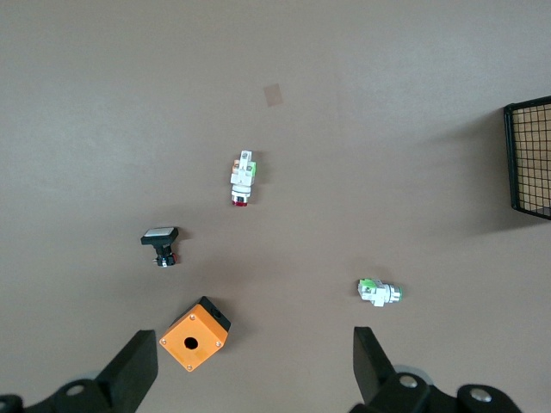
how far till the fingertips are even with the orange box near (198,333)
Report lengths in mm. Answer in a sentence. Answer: Counting only the direction the gripper points, the orange box near (198,333) is ahead of the jaw tips by 332 mm.
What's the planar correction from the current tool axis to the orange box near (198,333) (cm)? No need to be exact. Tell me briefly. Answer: You'd move 11 cm left and 16 cm down.
